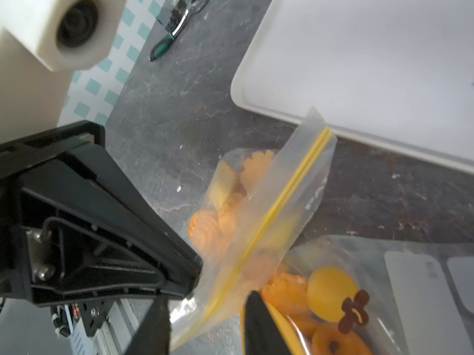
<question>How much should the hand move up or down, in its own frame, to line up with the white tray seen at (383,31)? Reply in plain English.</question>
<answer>The gripper's vertical error to the white tray seen at (383,31), expressed in its own frame, is 9.0cm up.</answer>
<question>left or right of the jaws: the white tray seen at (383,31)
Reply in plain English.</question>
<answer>Relative to the gripper, the white tray is on the right.</answer>
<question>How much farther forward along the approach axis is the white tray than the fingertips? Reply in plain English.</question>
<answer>The forward distance from the fingertips along the gripper's axis to the white tray is 18.3cm.</answer>
